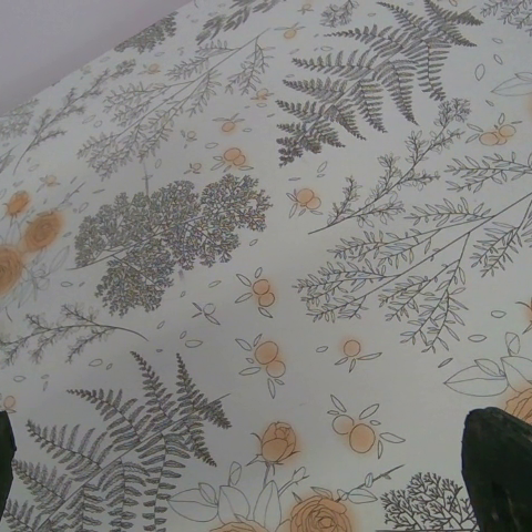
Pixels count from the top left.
Measured from the fingertips, the flowered table cover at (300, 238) is 7 in away.
